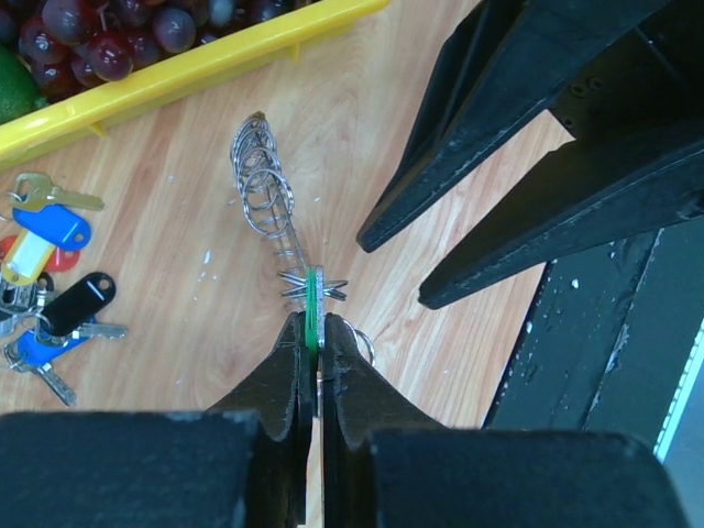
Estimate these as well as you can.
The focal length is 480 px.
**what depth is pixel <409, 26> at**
314 mm.

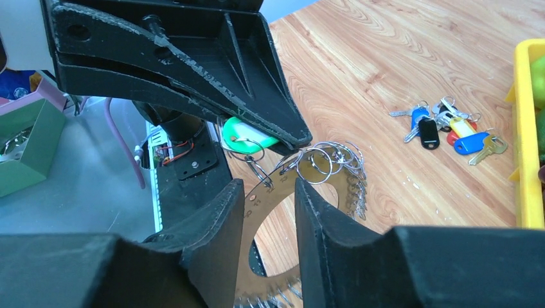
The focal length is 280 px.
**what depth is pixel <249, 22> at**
156 mm.

